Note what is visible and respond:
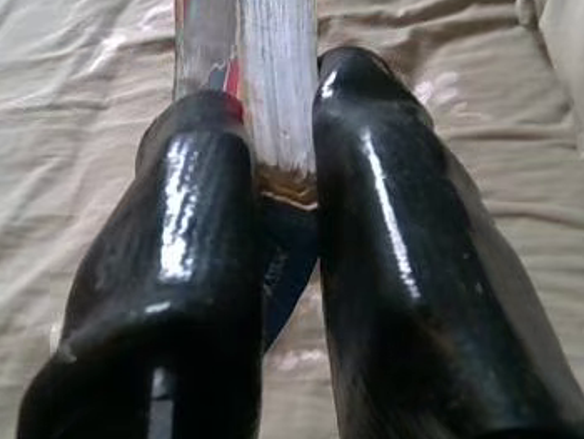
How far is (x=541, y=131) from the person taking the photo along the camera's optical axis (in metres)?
0.52

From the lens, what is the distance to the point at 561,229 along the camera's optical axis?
0.47 m

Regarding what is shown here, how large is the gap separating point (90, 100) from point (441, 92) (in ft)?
1.05

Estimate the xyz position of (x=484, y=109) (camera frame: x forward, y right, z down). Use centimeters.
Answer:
(54.7, 15.5, -9.0)

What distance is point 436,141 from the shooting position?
74 mm

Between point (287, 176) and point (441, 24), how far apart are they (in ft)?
1.88

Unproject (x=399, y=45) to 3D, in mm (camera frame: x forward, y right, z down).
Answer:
(601, 95, -156)

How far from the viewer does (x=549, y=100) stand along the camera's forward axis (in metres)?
0.54

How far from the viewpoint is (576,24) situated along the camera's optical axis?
488 mm

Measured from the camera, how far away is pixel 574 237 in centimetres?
46.0

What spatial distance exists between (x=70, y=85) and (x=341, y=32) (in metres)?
0.26

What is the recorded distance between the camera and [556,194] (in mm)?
485

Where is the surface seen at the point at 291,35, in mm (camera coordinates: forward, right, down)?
(84, 0, -23)

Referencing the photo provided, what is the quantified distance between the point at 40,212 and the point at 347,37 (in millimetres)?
314

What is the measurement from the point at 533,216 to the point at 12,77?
1.649ft

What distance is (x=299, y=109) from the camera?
81 mm

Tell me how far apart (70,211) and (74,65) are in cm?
18.8

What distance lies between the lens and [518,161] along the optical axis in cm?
51.0
